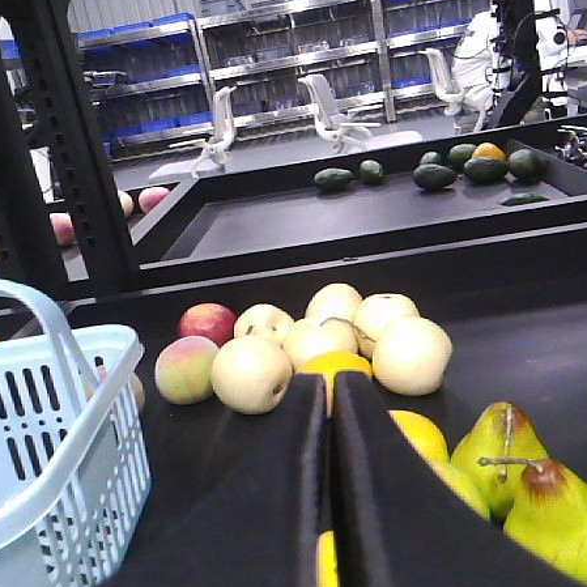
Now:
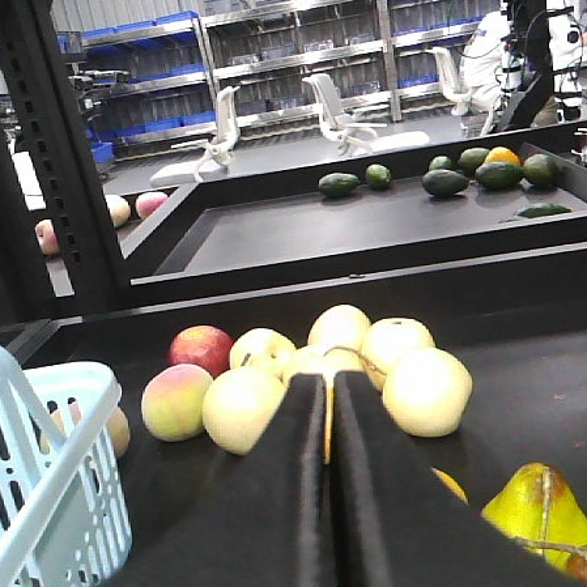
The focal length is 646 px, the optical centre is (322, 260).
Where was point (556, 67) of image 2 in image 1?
[543, 67]
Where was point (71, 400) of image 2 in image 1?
[97, 359]
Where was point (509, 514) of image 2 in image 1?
[478, 445]
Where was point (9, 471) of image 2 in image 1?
[42, 423]
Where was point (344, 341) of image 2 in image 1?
[338, 314]
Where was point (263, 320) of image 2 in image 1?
[264, 298]
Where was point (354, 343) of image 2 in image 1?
[347, 315]
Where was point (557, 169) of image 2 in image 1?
[539, 163]
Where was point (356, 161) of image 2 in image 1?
[350, 157]
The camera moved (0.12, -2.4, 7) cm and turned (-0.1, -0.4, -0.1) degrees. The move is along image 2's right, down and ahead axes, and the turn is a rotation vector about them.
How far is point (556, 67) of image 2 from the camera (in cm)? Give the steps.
Match in image 1: (543, 67)
Lens distortion: small
Without the rotation = (543, 67) rotated by (0.1, 0.4, 0.1) degrees = (549, 66)
Shift in x = 549 - 556 = -7 px, too small to triangulate
Depth by eye ≈ 234.2 cm
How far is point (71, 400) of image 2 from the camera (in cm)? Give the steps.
Match in image 1: (97, 359)
Lens distortion: small
Without the rotation = (97, 359) rotated by (0.1, 0.4, 0.1) degrees = (102, 357)
Shift in y = 357 - 400 = -43 px
Pixels from centre = 357 - 260 = 97 px
Depth = (focal length × move down - pixels from centre × move ahead) / shift = (646 × (-2.4) - 97 × 7) / (-43) = (-1550.4 - 679) / (-43) = -2229.4 / (-43) = 51.8 cm
